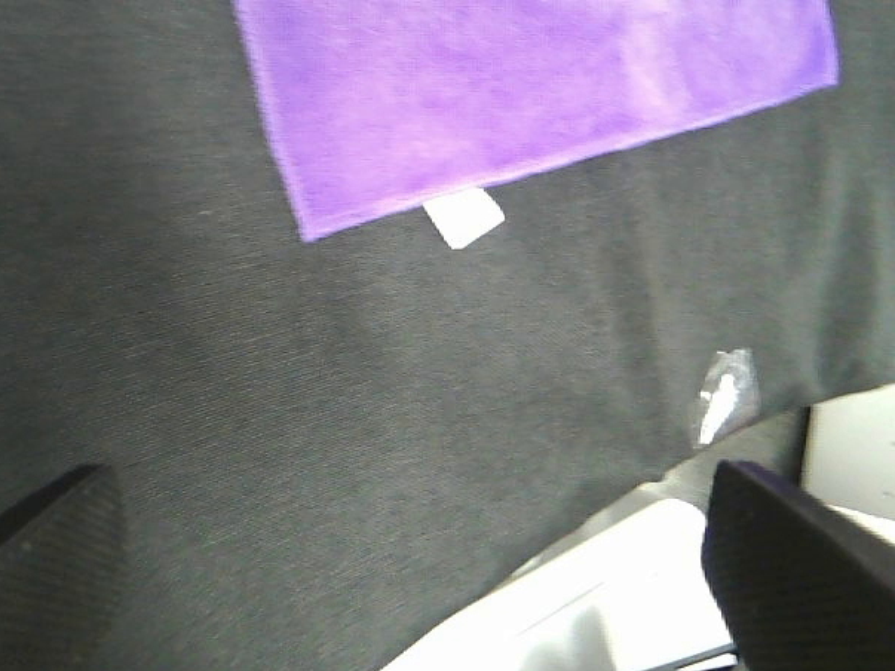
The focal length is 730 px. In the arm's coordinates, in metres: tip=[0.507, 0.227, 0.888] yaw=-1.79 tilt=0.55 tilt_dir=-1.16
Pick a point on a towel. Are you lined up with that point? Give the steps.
Towel: pixel (539, 89)
Where the gripper would land: (216, 390)
Error right in the picture: about 0.137 m
Error up in the picture: about 0.123 m
Picture right, in the arm's axes = (cos(yaw), sin(yaw)) = (cos(-1.79), sin(-1.79)) = (-0.217, -0.976)
Picture up, in the arm's axes = (-sin(yaw), cos(yaw)) = (0.976, -0.217)
Move = error right * picture right + error up * picture up = 0.137 * (-0.217, -0.976) + 0.123 * (0.976, -0.217) = (0.090, -0.160) m
Goal = tip + move = (0.507, 0.227) + (0.090, -0.160) = (0.597, 0.067) m
Length of the move = sqrt(0.090^2 + (-0.160)^2) = 0.184 m
Lined up (within 0.02 m)? 0.184 >= 0.02, so no
